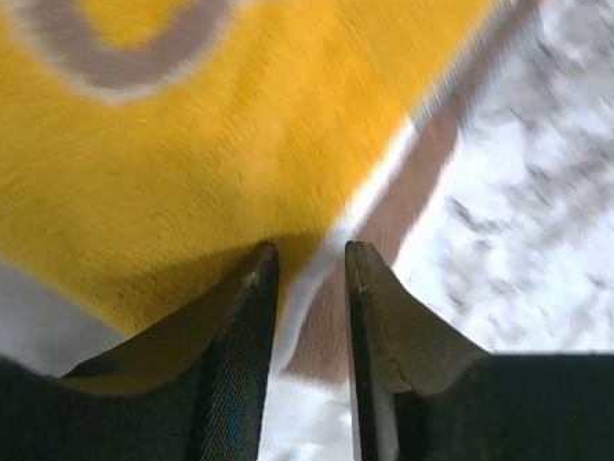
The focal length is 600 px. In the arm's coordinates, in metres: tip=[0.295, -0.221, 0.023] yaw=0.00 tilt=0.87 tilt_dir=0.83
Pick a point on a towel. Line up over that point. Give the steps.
Towel: pixel (133, 54)
Going straight down, the gripper lands at: (309, 254)
Error right in the picture ≈ -0.042 m
Error up in the picture ≈ 0.051 m
Picture right, in the arm's axes = (cos(yaw), sin(yaw)) = (cos(0.00), sin(0.00)) = (1.000, 0.000)
Picture up, in the arm's axes = (-sin(yaw), cos(yaw)) = (0.000, 1.000)
Move = error right × picture right + error up × picture up = -0.042 × (1.000, 0.000) + 0.051 × (0.000, 1.000) = (-0.042, 0.051) m
Target = tip + move = (0.295, -0.221) + (-0.042, 0.051) = (0.253, -0.170) m
Distance to move = √((-0.042)² + 0.051²) = 0.066 m
Already lined up (within 0.02 m)? 0.066 ≥ 0.02, so no
